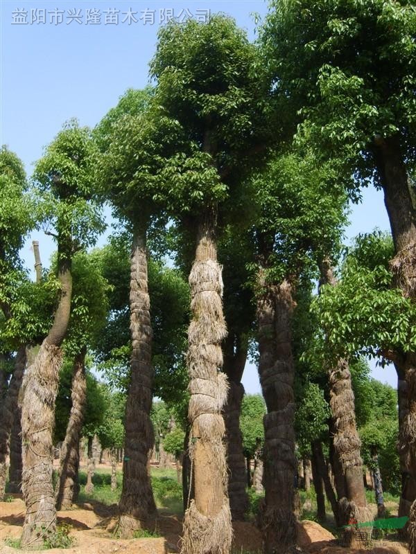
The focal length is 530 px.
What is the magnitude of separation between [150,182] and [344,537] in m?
11.1

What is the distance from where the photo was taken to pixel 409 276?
9055 mm

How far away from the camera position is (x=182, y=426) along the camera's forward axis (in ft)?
115

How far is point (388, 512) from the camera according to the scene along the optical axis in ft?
94.2

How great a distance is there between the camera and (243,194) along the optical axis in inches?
487

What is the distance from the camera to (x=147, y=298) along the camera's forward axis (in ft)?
52.5

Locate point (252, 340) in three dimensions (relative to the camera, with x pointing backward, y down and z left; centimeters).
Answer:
(-2066, 245, -170)

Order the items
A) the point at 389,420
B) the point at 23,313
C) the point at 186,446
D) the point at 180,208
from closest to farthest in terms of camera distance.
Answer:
1. the point at 180,208
2. the point at 23,313
3. the point at 186,446
4. the point at 389,420

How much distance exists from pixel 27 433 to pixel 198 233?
6.20 meters

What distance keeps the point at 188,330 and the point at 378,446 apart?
26453mm

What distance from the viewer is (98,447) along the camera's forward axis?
2468 inches

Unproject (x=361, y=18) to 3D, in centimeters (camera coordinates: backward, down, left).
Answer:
(-956, -463, -275)

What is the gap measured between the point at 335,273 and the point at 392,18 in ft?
15.2

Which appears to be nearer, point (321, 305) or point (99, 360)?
point (321, 305)

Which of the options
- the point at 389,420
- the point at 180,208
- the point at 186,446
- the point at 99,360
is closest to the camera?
the point at 180,208

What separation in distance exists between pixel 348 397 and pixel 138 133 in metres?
10.1

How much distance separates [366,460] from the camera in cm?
3356

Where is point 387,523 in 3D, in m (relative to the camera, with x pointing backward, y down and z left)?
(-14.50, 6.71, -4.86)

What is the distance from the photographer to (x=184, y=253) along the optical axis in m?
13.9

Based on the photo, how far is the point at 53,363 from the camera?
43.2 ft

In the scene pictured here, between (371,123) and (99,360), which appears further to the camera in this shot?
(99,360)

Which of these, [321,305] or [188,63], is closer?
[321,305]

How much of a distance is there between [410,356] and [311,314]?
33.8 ft
